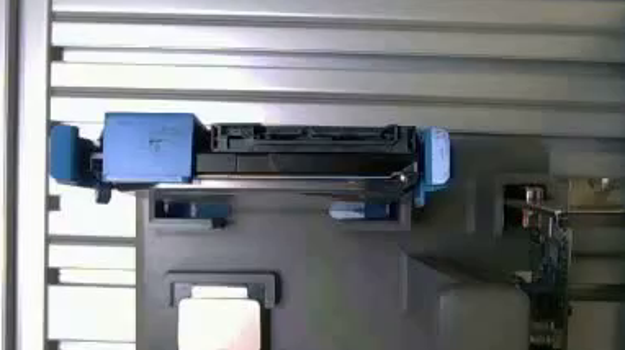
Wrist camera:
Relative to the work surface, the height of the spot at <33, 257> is 0.0 cm.
